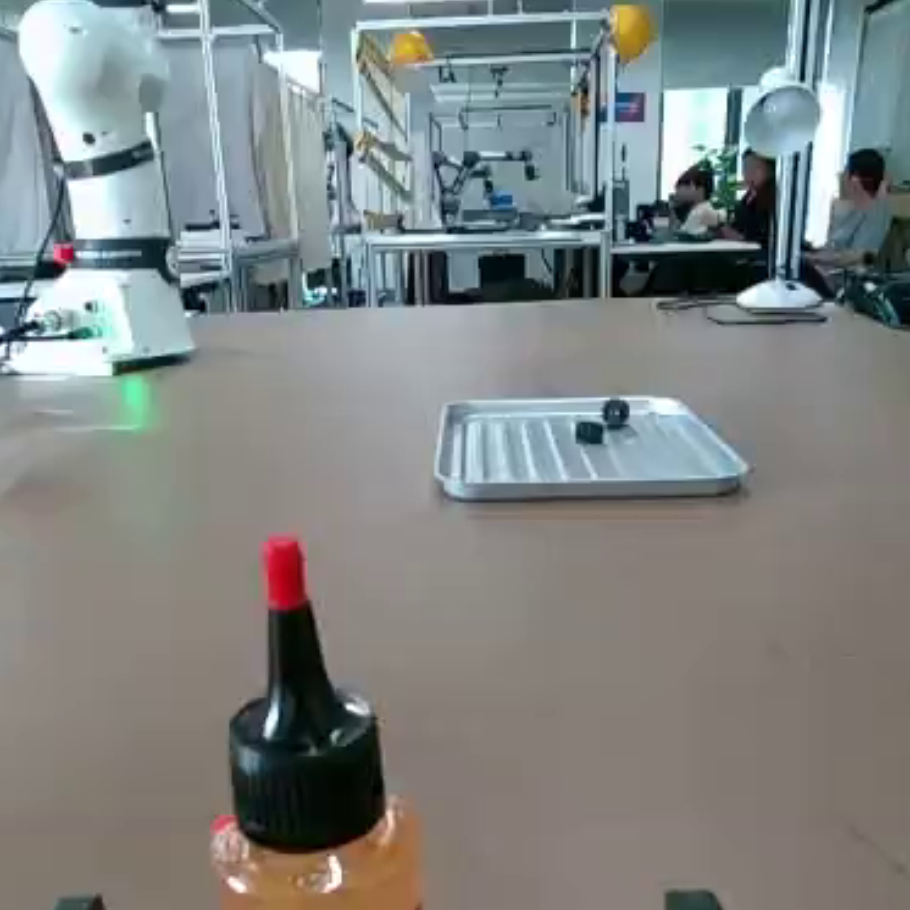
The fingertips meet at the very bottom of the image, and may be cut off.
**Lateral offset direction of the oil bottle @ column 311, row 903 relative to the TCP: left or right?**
Left, as far as I can tell.

